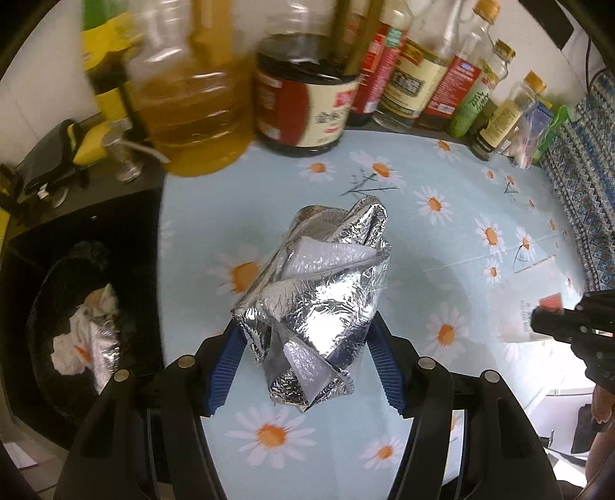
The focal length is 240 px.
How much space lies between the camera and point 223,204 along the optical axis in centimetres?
21.0

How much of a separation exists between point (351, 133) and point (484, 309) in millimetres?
267

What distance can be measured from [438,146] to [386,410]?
1.146ft

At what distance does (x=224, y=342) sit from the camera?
0.09m

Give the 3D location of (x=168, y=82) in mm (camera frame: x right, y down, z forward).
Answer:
(-102, -127, 115)

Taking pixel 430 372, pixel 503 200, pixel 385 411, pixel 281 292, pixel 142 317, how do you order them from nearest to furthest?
pixel 430 372
pixel 281 292
pixel 385 411
pixel 142 317
pixel 503 200

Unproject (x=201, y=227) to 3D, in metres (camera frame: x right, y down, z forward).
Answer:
(-0.097, -0.027, 0.199)

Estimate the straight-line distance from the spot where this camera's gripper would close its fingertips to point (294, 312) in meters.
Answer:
0.04

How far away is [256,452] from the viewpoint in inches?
5.62

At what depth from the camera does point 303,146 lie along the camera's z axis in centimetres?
22.5

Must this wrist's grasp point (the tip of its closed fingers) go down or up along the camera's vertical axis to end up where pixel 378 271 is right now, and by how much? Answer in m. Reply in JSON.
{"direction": "up", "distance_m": 0.028}

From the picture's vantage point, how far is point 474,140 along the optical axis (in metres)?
0.30

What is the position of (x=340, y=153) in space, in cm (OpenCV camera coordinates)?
(3.7, -11.8, 25.2)

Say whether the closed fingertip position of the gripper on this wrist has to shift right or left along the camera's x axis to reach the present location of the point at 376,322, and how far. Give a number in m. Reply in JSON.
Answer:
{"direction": "right", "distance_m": 0.031}

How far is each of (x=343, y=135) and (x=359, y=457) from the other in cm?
34.4

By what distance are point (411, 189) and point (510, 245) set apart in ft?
0.61

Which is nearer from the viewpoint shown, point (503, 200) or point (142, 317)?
point (142, 317)

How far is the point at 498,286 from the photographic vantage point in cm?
22.8

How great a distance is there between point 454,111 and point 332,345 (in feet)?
1.27

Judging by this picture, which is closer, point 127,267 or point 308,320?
point 308,320

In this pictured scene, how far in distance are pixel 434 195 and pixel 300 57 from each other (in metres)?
0.21

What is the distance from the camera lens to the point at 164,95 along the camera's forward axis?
4.84 inches

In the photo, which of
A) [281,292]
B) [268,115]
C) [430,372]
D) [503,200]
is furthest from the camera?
[503,200]

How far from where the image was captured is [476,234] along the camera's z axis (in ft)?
0.81

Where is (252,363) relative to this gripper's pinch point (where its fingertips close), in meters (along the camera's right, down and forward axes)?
(-0.044, 0.048, 0.039)

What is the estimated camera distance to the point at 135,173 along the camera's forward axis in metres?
0.20

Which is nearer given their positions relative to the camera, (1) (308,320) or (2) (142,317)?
(1) (308,320)
